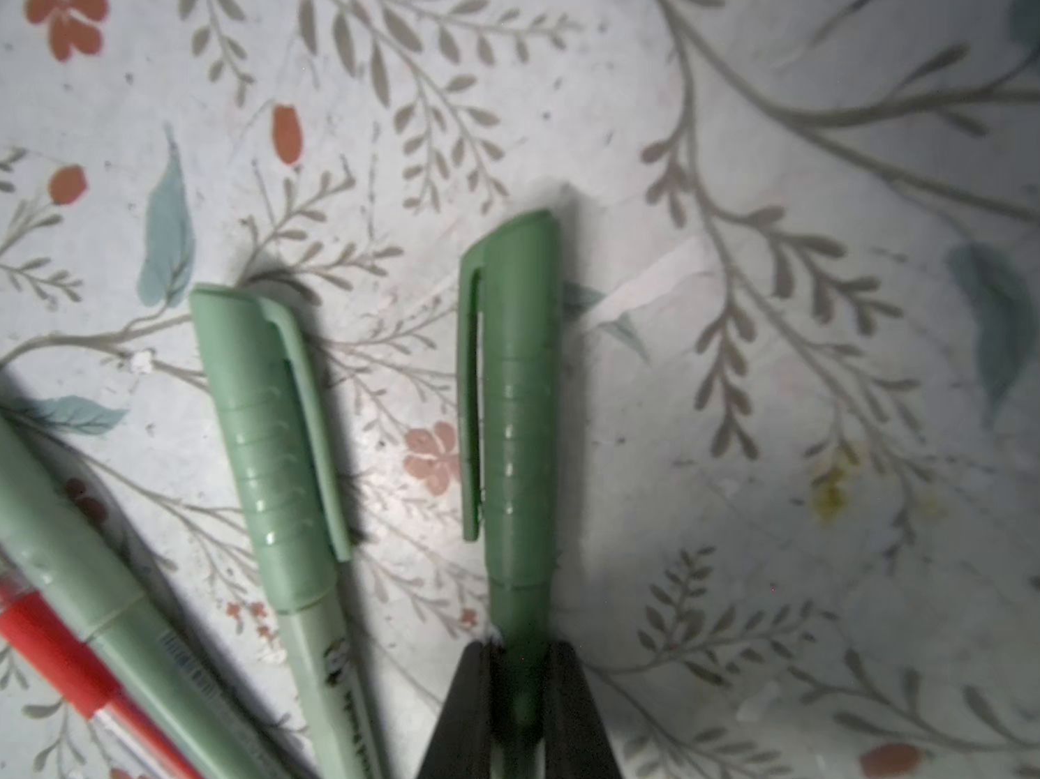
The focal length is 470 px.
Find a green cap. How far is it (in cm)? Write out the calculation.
Position in the image: (250, 341)
Endpoints: (238, 291), (316, 600)
Apparent span = sqrt((316 - 238)^2 + (600 - 291)^2) = 319 px
Physical span: about 5.5 cm
Depth = focal length * physical span / apparent span = 470 * 5.5 / 319 = 8.1 cm
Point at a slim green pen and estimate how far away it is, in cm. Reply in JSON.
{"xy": [190, 701], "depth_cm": 10.1}
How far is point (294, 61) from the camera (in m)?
0.083
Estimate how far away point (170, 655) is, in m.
0.102
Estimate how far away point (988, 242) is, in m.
0.073
